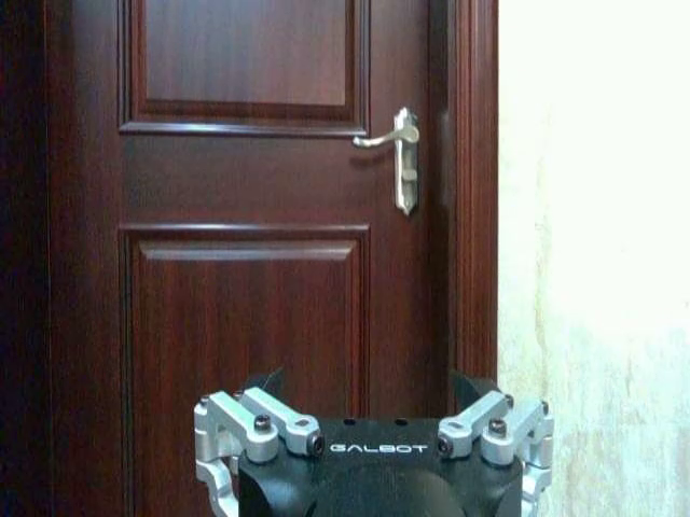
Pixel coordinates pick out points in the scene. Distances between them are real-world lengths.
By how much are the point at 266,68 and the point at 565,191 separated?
571 mm

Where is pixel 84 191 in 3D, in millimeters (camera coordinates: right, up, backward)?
(-489, 103, -641)

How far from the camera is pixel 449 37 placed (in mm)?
593

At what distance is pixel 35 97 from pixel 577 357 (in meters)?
1.010

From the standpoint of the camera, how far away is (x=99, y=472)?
0.656 meters

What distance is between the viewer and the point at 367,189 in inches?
26.88

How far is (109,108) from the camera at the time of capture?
64.3cm

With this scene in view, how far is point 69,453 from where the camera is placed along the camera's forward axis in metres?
0.648

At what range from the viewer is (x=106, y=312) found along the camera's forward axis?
0.649m

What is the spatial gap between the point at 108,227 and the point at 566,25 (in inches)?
34.34

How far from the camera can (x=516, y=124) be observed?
0.604m

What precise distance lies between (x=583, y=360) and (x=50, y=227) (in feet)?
3.209

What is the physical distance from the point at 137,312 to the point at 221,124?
31.0 cm

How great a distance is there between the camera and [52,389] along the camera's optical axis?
64.0 centimetres

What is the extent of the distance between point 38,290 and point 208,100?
0.389m

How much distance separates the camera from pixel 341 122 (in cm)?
67.7

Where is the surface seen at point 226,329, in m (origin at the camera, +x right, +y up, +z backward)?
(-0.235, -0.092, -0.670)

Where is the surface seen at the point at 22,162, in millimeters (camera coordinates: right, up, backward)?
(-545, 129, -580)
